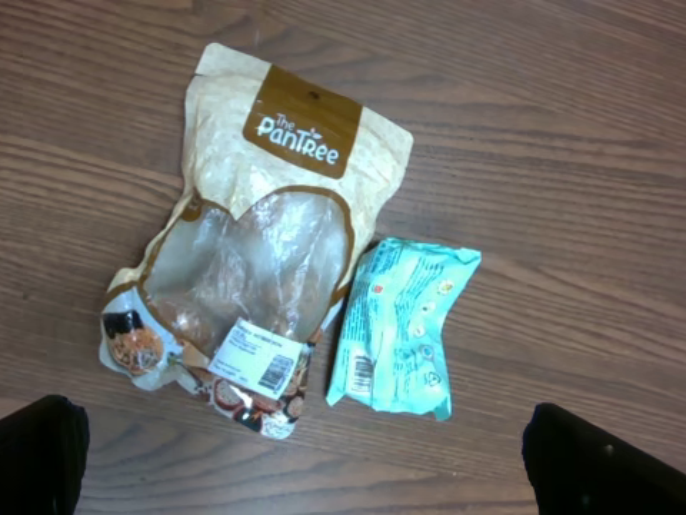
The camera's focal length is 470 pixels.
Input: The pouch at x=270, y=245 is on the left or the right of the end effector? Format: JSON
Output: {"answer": "left"}
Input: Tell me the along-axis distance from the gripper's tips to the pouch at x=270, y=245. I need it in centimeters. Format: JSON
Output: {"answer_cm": 18.6}
